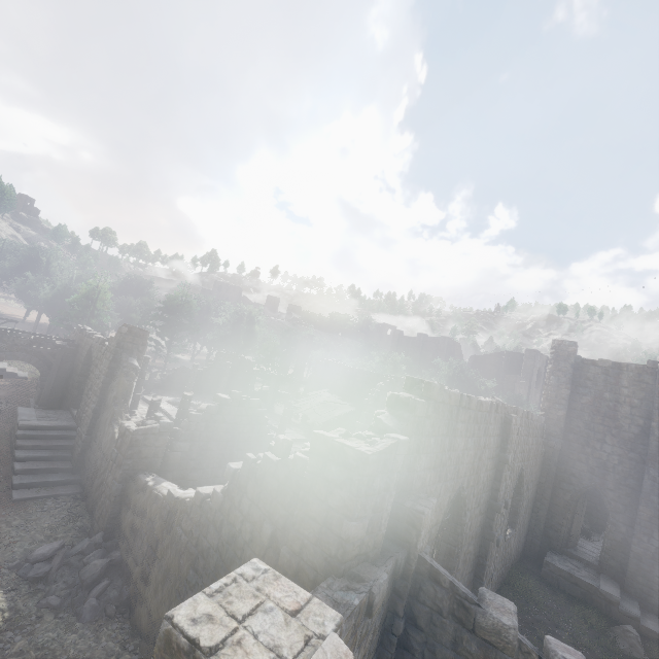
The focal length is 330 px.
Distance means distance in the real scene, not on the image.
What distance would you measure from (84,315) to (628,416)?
4249 cm

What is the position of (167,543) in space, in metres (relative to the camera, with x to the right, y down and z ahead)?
(-4.67, 6.16, 9.49)

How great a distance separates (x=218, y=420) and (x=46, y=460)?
856 centimetres

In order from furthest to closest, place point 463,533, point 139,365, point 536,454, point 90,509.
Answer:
point 536,454, point 139,365, point 90,509, point 463,533

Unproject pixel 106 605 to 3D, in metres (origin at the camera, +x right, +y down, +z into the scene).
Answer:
(-6.47, 8.03, 9.57)

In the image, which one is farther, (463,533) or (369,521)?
(463,533)

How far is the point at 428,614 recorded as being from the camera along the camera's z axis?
21.4 feet

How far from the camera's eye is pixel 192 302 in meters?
41.2

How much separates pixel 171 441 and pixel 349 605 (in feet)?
37.3

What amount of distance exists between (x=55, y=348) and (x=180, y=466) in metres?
14.0

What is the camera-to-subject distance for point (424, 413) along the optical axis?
7.57 meters

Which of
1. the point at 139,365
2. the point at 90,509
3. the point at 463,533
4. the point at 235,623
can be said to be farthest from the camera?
the point at 139,365

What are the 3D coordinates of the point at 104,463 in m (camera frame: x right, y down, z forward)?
(-9.52, 5.68, 13.94)

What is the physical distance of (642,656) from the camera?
43.0 ft

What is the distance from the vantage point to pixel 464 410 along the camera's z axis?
31.3 ft

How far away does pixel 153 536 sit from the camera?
10.0 metres

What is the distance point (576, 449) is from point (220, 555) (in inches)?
815

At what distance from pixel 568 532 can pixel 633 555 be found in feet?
9.26

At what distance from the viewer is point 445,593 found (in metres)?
6.47

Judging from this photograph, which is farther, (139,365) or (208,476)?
(139,365)

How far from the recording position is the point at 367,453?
217 inches

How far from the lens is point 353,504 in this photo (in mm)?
5461

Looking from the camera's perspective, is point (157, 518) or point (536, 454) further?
point (536, 454)
